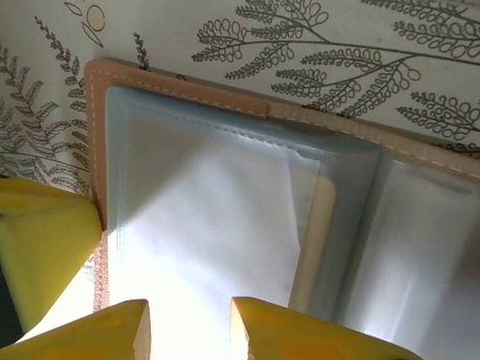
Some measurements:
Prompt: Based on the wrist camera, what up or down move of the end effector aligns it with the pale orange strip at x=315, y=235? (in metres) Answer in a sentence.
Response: The vertical component of the pale orange strip at x=315, y=235's offset from the gripper axis, in the wrist image, is 0.020 m up.

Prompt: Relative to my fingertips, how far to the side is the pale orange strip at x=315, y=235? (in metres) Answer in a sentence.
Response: Laterally, the pale orange strip at x=315, y=235 lies away from the gripper tips by 0.027 m right.

